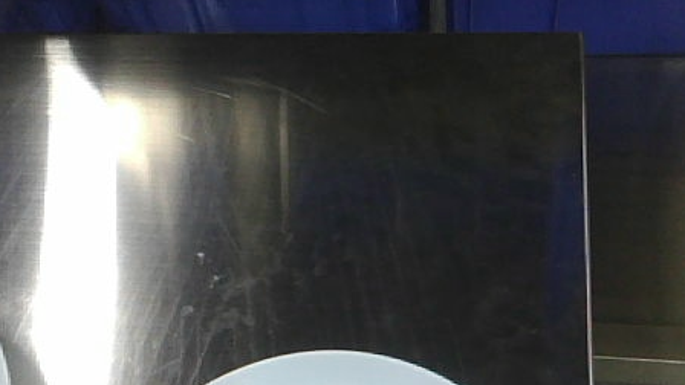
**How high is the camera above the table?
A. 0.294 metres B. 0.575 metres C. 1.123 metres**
A. 0.294 metres

